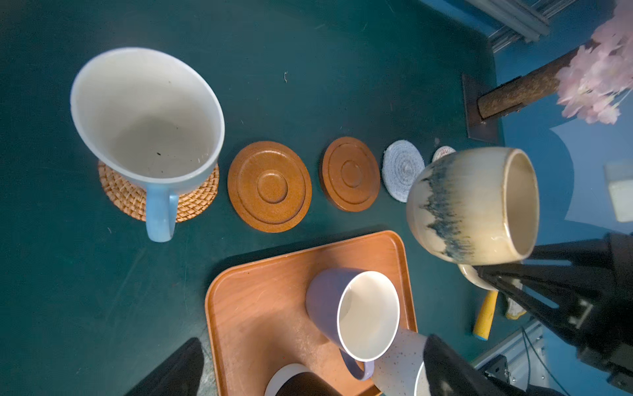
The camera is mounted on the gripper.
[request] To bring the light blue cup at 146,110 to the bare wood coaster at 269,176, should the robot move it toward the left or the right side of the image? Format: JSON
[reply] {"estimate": "right"}
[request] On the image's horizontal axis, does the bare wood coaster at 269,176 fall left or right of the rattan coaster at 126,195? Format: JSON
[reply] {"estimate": "right"}
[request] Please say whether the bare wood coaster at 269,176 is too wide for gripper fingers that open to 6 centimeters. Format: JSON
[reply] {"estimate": true}
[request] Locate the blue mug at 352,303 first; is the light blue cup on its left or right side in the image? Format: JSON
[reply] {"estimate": "left"}
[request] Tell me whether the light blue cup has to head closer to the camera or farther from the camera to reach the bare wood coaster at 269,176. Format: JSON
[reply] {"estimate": "farther"}
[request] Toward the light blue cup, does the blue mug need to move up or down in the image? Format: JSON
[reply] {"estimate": "up"}
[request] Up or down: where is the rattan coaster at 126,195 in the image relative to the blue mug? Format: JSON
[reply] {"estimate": "up"}
